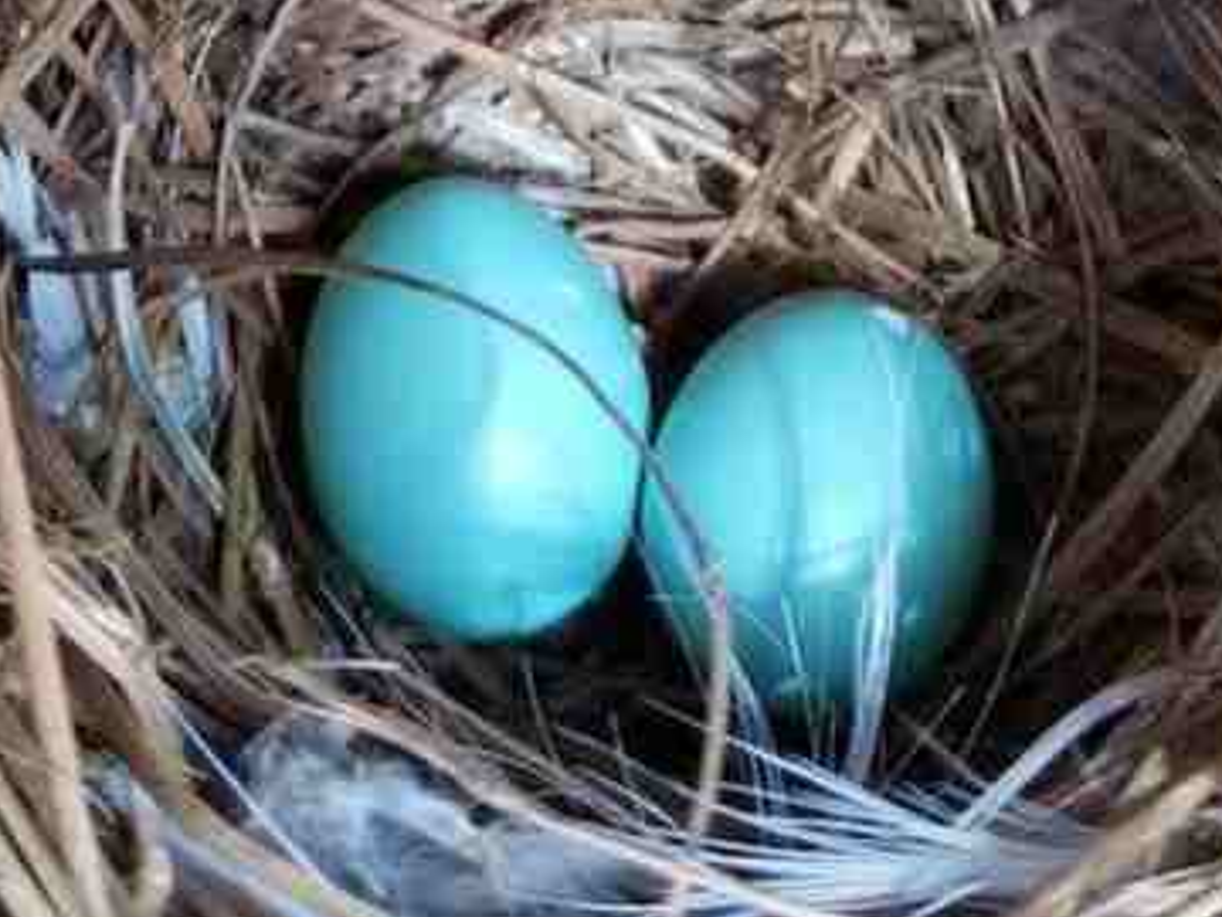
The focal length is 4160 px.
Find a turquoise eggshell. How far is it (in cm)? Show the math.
Location: (473, 416)
Edge pixels: (446, 178), (500, 640)
Size in the image = √((500 − 446)² + (640 − 178)²) = 465 px
Physical size ≈ 2.0 cm
Distance = focal length × physical size / size in the image = 4160 × 2.0 / 465 = 17.9 cm
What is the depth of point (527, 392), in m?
0.18
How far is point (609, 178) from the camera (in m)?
0.20
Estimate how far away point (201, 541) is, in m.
0.18
